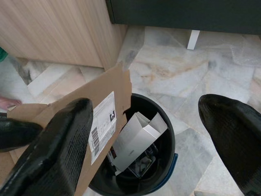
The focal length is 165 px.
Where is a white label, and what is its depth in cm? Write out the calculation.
Pixel: (102, 125)
Endpoints: (98, 154), (108, 94)
Span in pixels = √((108 − 98)² + (154 − 94)²) = 61 px
True span ≈ 11.2 cm
Distance = focal length × true span / span in pixels = 165 × 11.2 / 61 = 30.3 cm
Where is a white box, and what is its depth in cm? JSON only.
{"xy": [137, 139], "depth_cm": 52.6}
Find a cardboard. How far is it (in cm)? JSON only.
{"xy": [110, 87], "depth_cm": 29.9}
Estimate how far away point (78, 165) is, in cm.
7.6
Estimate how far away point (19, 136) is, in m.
0.135
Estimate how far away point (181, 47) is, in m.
0.904
